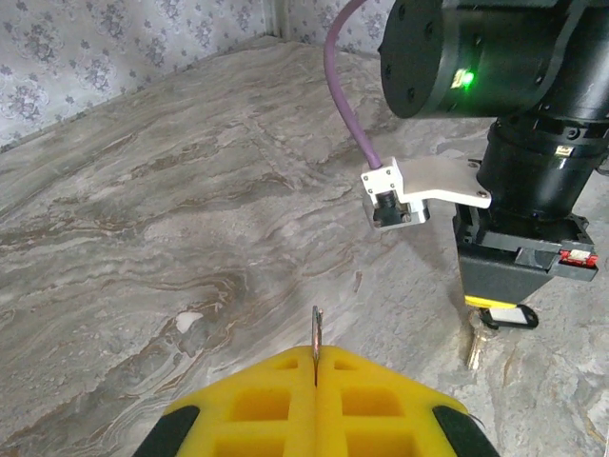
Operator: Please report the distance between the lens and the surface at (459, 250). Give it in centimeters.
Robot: 23.4
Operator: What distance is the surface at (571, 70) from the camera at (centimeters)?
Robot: 16.3
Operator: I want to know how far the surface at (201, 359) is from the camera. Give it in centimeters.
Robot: 28.3
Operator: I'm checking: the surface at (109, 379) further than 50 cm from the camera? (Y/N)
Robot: N.
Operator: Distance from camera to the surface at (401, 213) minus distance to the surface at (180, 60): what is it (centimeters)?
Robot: -47.1
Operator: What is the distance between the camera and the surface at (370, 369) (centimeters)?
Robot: 7.7
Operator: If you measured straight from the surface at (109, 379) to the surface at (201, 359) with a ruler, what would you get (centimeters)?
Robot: 6.7
